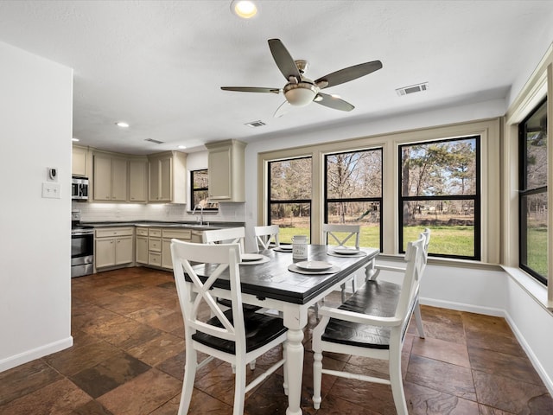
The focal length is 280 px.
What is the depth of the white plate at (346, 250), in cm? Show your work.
Edge pixels: (332, 249), (359, 253)
Actual size: about 24.2 cm
Size in pixels = sqrt((359 - 332)^2 + (253 - 249)^2) = 27 px
Distance = focal length * actual size / size in pixels = 280 * 24.2 / 27 = 251.0 cm
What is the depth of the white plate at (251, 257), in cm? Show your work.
Edge pixels: (241, 257), (263, 257)
Actual size: about 17.7 cm
Size in pixels = 263 - 241 = 22 px
Distance = focal length * actual size / size in pixels = 280 * 17.7 / 22 = 225.3 cm
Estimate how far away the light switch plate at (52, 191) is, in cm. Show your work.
Edge pixels: (41, 190), (60, 190)
Actual size: about 14.8 cm
Size in pixels = 60 - 41 = 19 px
Distance = focal length * actual size / size in pixels = 280 * 14.8 / 19 = 218.1 cm
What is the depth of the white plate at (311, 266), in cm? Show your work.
Edge pixels: (296, 265), (332, 265)
Actual size: about 24.3 cm
Size in pixels = 332 - 296 = 36 px
Distance = focal length * actual size / size in pixels = 280 * 24.3 / 36 = 189.0 cm
